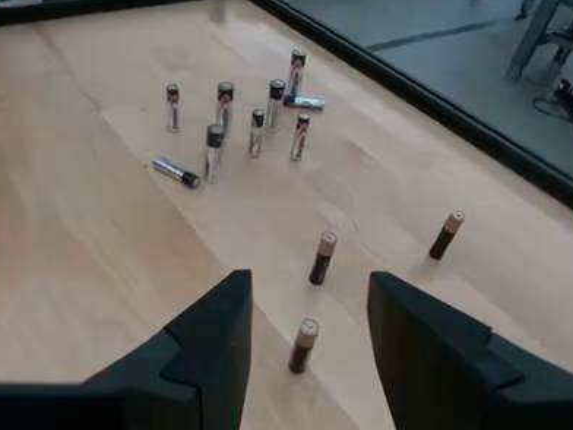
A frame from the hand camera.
**Would the gripper fingertips undershoot the silver battery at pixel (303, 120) given a forward move of 130 millimeters?**
yes

**Is the perpendicular distance from the silver battery to the gripper's pointing axis at most 50 millimeters?**
yes

